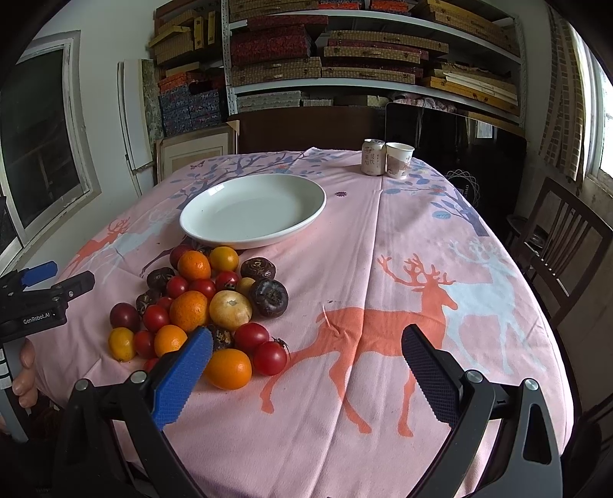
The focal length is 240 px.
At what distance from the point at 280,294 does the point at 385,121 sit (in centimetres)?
118.9

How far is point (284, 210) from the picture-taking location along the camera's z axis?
0.413 meters

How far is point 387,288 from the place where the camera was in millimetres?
265

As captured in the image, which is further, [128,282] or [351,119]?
[351,119]

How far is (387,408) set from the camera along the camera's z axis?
0.153m

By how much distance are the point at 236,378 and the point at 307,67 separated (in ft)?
4.675

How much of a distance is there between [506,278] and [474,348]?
14.4 cm

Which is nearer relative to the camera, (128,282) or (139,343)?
(139,343)

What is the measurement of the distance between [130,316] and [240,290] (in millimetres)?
140

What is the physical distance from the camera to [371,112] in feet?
3.568

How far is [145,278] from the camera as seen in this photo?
11.63 inches

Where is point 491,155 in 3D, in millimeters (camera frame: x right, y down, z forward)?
(1069, -621, 966)

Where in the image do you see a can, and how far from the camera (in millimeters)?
[372,156], 536 millimeters

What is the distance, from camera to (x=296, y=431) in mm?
142

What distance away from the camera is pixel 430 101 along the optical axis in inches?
40.41

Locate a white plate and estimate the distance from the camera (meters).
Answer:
(252, 208), 0.426 meters

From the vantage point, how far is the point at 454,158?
104.7cm

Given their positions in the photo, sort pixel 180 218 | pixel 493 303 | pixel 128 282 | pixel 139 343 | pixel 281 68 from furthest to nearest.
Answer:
pixel 281 68, pixel 180 218, pixel 128 282, pixel 493 303, pixel 139 343

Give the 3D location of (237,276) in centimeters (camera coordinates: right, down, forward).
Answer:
(-8.3, 1.7, 26.7)
